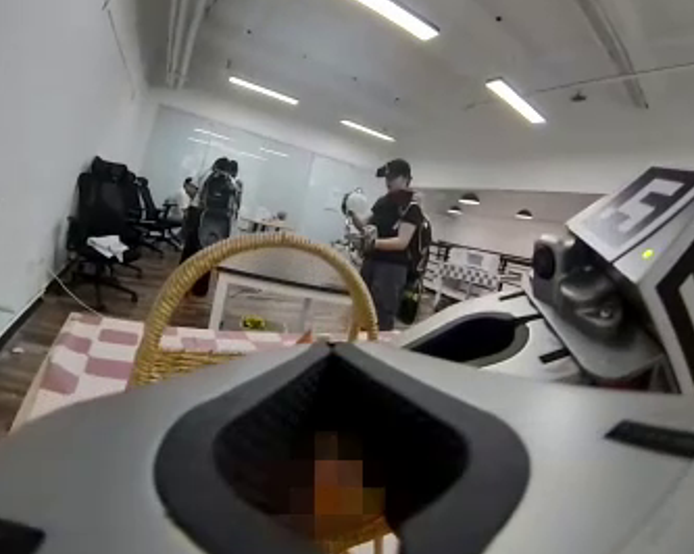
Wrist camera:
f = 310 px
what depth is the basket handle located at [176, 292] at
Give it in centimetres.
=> 15 cm
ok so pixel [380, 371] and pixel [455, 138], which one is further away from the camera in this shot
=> Pixel [455, 138]
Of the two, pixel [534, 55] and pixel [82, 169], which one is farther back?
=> Pixel [534, 55]
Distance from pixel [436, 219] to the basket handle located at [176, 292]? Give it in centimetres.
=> 598 cm
